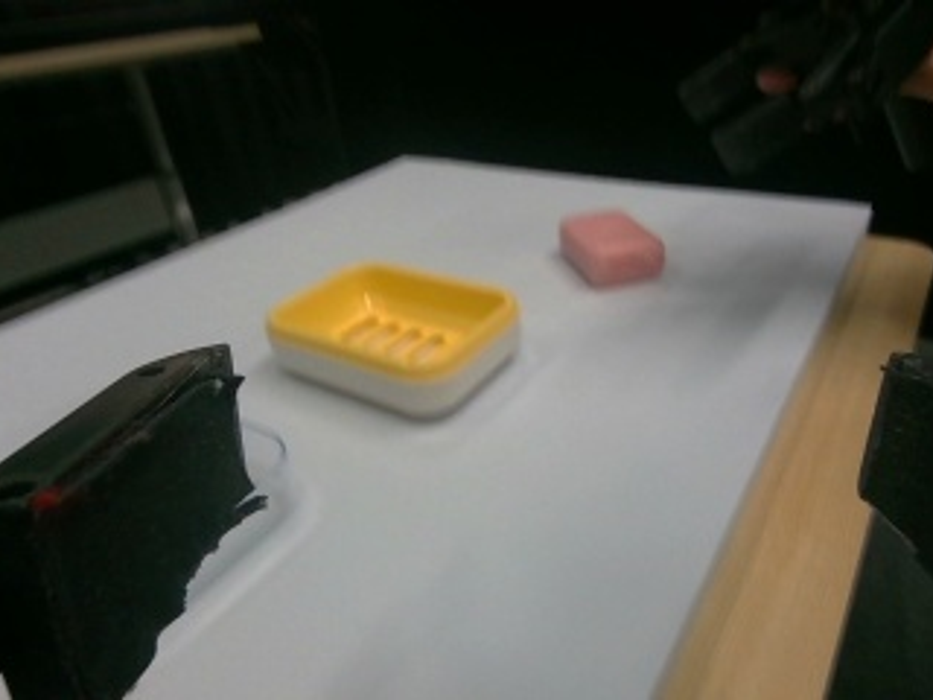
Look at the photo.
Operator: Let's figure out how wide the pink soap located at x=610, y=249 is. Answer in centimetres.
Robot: 7.3 centimeters
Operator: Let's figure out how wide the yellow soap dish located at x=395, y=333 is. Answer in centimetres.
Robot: 13.7 centimeters
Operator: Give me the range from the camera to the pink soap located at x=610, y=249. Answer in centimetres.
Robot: 42.5 centimeters
